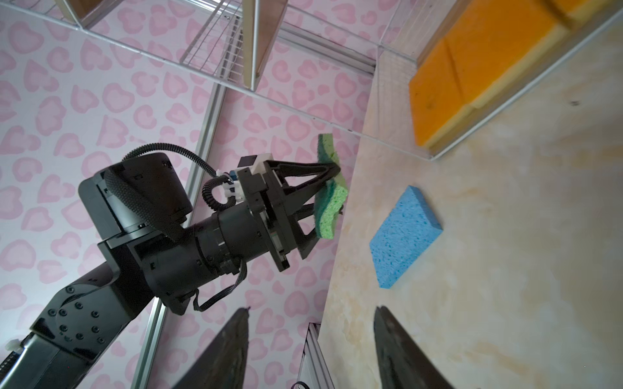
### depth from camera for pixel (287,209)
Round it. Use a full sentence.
From where the picture was taken, pixel (287,209) is about 8 in away.

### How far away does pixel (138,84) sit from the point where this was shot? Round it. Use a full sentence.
The distance from the camera to pixel (138,84) is 22 in.

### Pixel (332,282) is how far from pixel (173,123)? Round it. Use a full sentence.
distance from pixel (173,123) to pixel (332,282) is roughly 22 in

